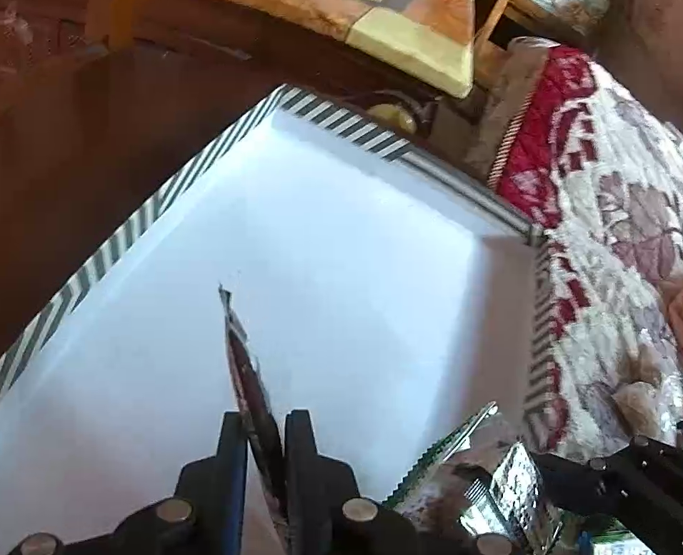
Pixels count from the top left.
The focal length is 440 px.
| the point at 464,318 depth (from camera) | 26.5 centimeters |
| camera depth of the point at 601,93 | 51.9 centimeters |
| the point at 23,451 → the point at 464,318 length | 24.7 centimeters |
